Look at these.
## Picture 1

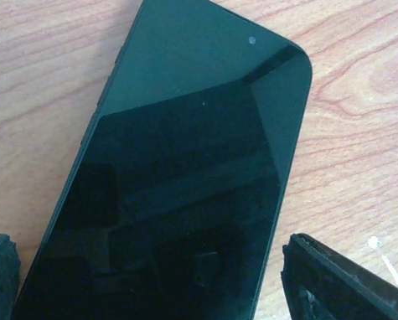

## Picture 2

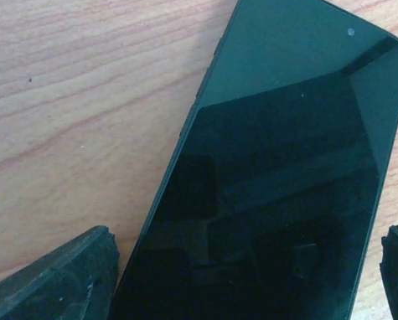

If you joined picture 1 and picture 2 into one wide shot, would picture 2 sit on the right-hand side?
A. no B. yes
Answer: A
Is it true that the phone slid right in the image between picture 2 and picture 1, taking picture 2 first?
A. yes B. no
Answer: B
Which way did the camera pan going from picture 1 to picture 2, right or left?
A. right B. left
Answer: B
